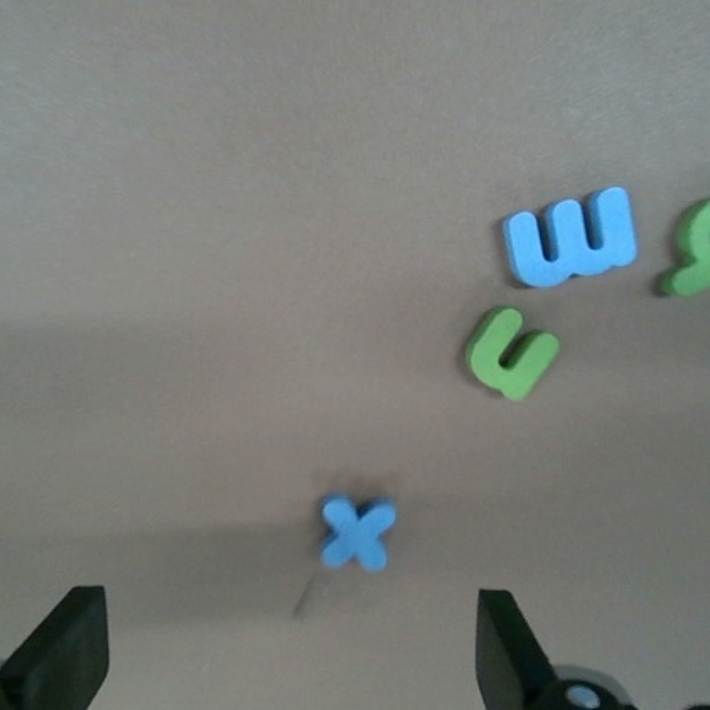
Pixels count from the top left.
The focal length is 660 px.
### Please check if the fingers are aligned to the blue X-shaped letter within 4 cm. Write 1 for yes and 0 for no.
1

### Along the gripper's forward direction, how far do the fingertips have left to the blue X-shaped letter, in cm?
5.6

